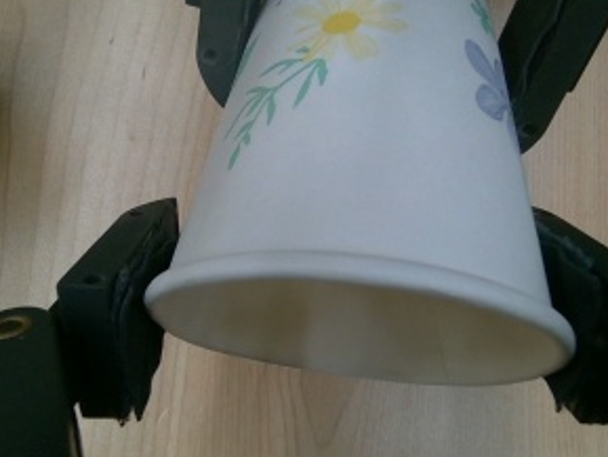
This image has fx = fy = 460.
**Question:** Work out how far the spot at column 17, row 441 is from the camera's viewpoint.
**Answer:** About 4.6cm.

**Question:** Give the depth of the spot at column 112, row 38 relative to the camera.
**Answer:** About 16.6cm.

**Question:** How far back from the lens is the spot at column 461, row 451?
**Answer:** About 16.7cm.

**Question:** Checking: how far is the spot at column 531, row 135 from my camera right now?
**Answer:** About 9.6cm.

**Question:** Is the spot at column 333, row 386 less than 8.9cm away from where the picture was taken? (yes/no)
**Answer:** No.

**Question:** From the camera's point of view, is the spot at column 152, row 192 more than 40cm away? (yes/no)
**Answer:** No.

